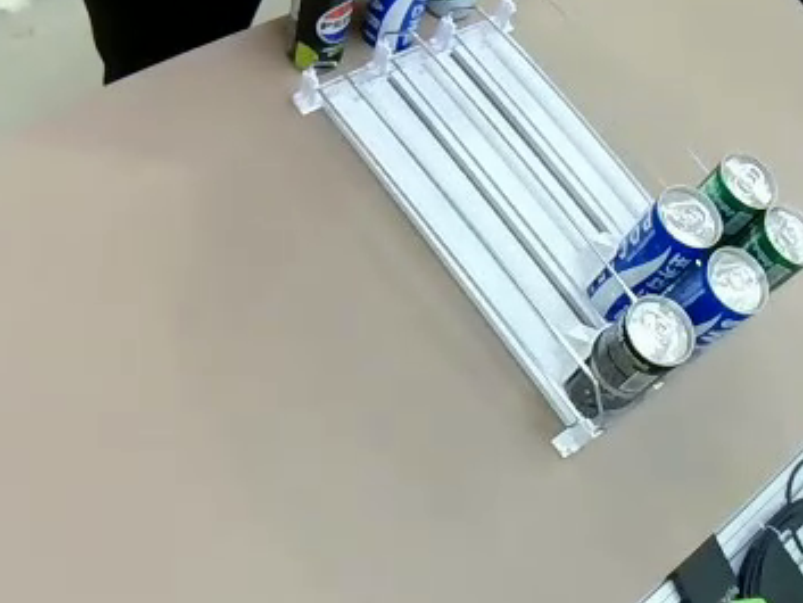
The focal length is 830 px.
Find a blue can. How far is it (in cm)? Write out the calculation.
Location: (726, 290)
Edge pixels: (703, 265), (741, 322)
Size in the image = sqrt((741 - 703)**2 + (322 - 265)**2) = 69 px
True size ~ 4.7 cm
Depth = focal length * true size / size in the image = 830 * 4.7 / 69 = 56.5 cm
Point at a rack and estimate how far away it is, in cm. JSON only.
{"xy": [492, 164], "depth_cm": 69.6}
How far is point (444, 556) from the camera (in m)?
0.578
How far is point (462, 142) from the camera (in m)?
0.696
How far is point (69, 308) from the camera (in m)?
0.570
